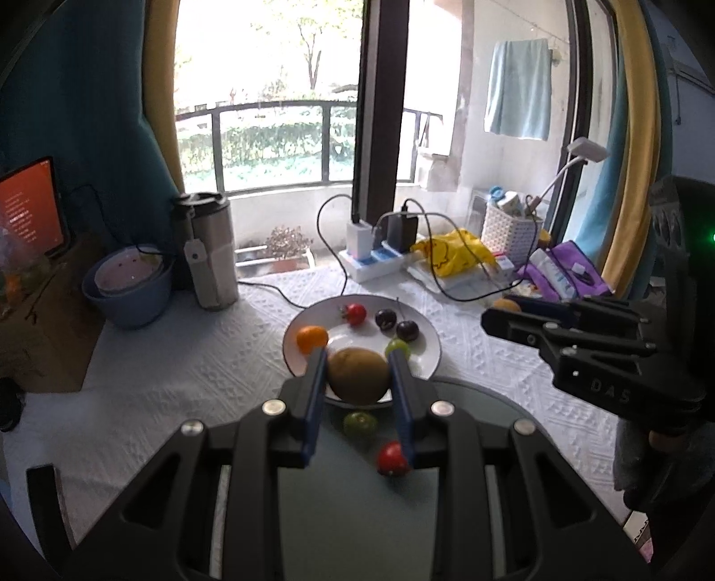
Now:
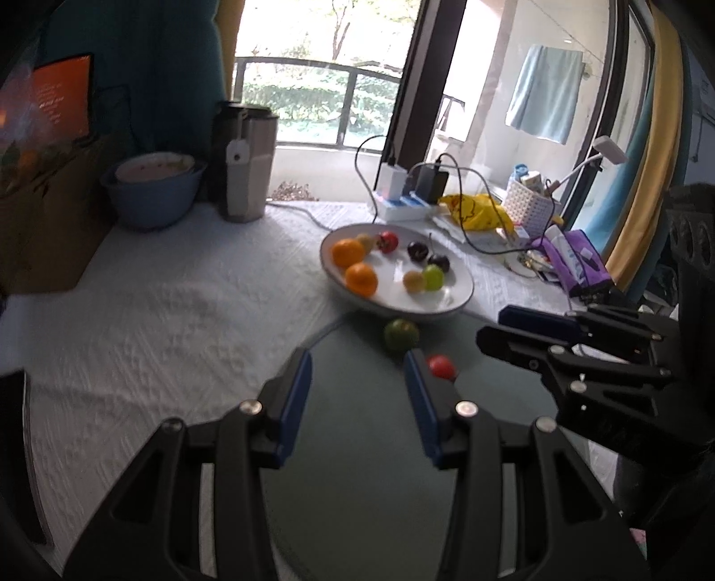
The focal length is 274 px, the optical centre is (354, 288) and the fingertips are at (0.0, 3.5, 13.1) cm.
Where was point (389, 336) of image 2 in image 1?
[346, 428]
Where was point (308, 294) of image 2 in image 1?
[278, 385]
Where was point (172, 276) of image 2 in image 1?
[160, 378]
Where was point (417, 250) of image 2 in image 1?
[384, 321]
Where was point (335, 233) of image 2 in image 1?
[300, 317]
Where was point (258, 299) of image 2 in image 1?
[234, 396]
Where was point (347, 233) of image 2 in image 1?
[310, 317]
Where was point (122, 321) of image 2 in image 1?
[125, 422]
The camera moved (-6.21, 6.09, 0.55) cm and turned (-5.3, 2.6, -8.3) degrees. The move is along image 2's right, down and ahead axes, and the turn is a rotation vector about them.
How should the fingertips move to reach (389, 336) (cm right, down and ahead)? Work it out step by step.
In image 1: (346, 428)
Lens distortion: small
With the camera's turn undone = (346, 428) rotated by (5.3, -2.6, 8.3) degrees = (317, 395)
Parallax in x = 317 - 389 = -72 px
Pixels from centre = 317 - 354 = -37 px
Depth = (focal length * move right - pixels from centre * move ahead) / parallax = (274 * (-6.21) - (-37) * 0.55) / (-72) = (-1701.54 - (-20.35)) / (-72) = -1681.19 / (-72) = 23.3 cm
Right of the camera = (x - centre x) * depth / focal length = (389 - 354) * 23.3 / 274 = 3.0 cm
Down from the camera = (y - centre y) * depth / focal length = (336 - 288) * 23.3 / 274 = 4.1 cm
Offset = (right, down, depth) - fingertips = (3.0, 4.1, 23.3) - (0.0, 3.5, 13.1) = (3.0, 0.6, 10.2) cm
Between the fingers? no
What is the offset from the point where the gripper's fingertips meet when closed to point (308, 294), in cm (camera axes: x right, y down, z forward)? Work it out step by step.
In image 1: (278, 385)
Lens distortion: too large to triangulate
Estimated depth: about 27.9 cm
Right of the camera = (x - centre x) * depth / focal length = (308 - 354) * 27.9 / 274 = -4.7 cm
Down from the camera = (y - centre y) * depth / focal length = (294 - 288) * 27.9 / 274 = 0.6 cm
Offset = (right, down, depth) - fingertips = (-4.7, 0.6, 27.9) - (0.0, 3.5, 13.1) = (-4.7, -2.9, 14.8) cm
Between the fingers? no
